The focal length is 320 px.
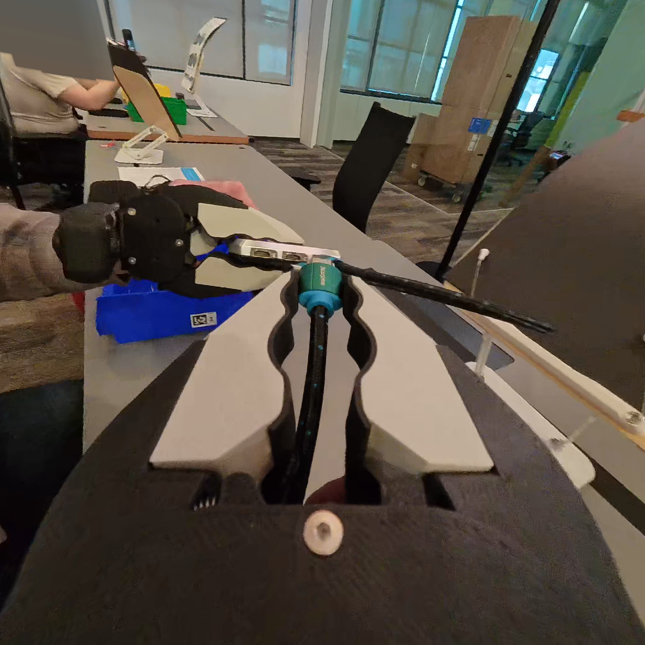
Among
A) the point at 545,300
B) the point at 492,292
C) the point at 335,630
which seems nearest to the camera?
the point at 335,630

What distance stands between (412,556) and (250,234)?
10.36 inches

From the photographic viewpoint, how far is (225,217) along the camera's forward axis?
0.883 ft

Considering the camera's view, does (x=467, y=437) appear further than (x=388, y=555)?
Yes

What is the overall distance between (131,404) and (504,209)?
4.513 metres

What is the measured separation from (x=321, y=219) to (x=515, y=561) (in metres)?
1.090

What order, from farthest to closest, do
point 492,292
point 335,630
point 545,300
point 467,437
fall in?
point 492,292 > point 545,300 > point 467,437 > point 335,630

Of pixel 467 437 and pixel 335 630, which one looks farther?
pixel 467 437

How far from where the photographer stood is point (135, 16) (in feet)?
11.781

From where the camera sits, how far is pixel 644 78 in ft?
11.837

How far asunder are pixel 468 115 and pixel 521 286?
378.8 cm

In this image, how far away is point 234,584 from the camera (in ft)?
0.150

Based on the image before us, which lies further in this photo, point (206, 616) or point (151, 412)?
point (151, 412)

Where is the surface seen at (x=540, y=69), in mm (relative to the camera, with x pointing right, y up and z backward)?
(3040, 3538, -4374)

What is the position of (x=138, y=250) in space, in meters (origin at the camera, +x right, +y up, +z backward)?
(-0.153, 0.061, -0.268)

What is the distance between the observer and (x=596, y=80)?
13.057 feet

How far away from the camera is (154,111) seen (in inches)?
49.86

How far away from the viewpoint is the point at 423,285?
179 millimetres

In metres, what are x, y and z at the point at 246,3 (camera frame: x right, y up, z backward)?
(-0.965, 4.064, -3.953)

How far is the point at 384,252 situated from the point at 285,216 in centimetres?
35.3

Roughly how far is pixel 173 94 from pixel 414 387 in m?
5.350

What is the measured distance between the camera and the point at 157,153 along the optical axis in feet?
4.615

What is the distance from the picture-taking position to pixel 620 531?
0.405m
